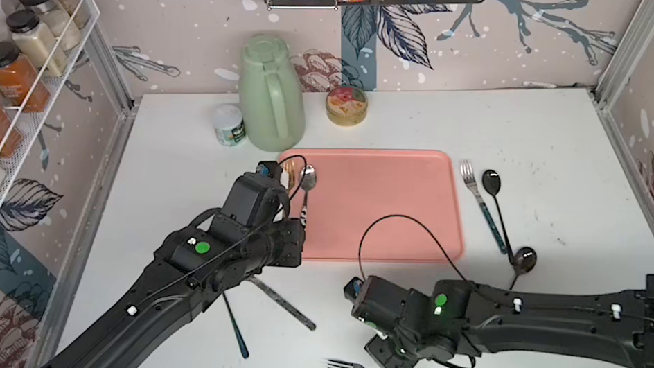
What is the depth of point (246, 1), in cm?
109.1
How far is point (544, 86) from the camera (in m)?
1.287
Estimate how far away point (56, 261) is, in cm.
99.0
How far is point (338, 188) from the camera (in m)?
1.065
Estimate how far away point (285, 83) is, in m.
1.003
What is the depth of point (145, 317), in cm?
48.2
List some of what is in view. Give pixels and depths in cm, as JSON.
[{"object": "clear acrylic spice rack", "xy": [11, 37], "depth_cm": 76.9}, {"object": "small green labelled can", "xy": [230, 128], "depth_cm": 110.9}, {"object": "round gold tin", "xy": [346, 105], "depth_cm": 117.3}, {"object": "beige spice jar", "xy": [32, 37], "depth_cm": 77.0}, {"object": "green thermos jug", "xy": [271, 92], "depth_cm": 95.8}]
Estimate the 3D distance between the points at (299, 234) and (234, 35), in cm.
61.4
